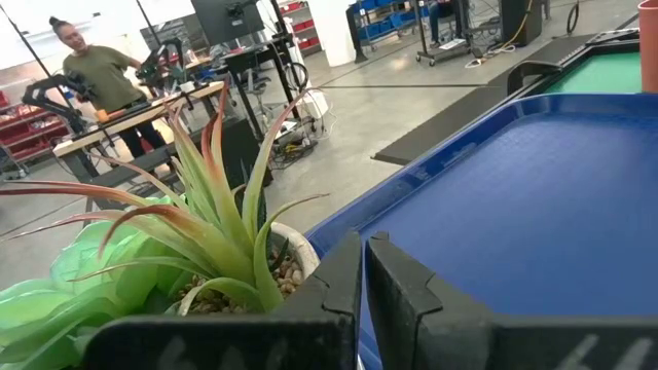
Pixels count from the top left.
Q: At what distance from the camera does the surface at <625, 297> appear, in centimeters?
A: 19 cm
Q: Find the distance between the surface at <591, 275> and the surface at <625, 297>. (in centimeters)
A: 2 cm
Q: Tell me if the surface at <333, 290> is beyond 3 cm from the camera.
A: yep
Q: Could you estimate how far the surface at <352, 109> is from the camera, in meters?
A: 3.06 m
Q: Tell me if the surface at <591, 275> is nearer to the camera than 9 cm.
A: nope
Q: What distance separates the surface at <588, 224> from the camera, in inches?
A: 10 in
